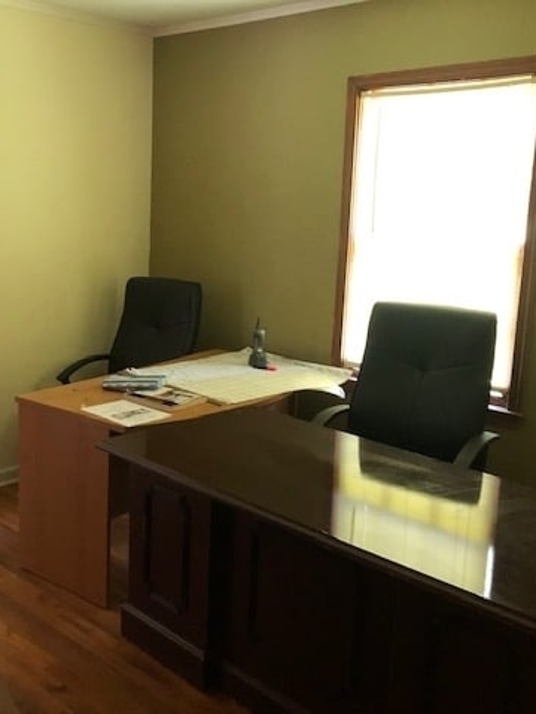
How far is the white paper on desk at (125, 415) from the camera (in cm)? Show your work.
Endpoints: (81, 408), (170, 416)
Real span ~ 33.1 cm
Span in the image = sqrt((170 - 81)**2 + (416 - 408)**2) = 89 px
Focal length ~ 760 px
Depth = focal length * real span / span in the image = 760 * 33.1 / 89 = 282.7 cm
